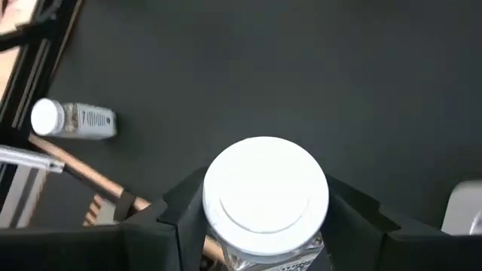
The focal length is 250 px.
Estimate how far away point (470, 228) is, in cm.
23.4
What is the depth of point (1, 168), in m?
0.464
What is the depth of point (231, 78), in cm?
36.2
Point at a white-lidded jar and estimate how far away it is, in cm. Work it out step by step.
Location: (71, 120)
Edges: (72, 137), (75, 103)
Apparent size = √((75 − 72)² + (137 − 103)²) = 34 px
True size ≈ 4.9 cm
Distance from the camera = focal length × true size / apparent size = 250 × 4.9 / 34 = 36.0 cm
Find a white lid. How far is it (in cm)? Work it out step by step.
Location: (265, 193)
Edges: (203, 196), (327, 196)
Apparent size = 327 − 203 = 124 px
True size ≈ 4.3 cm
Distance from the camera = focal length × true size / apparent size = 250 × 4.3 / 124 = 8.7 cm
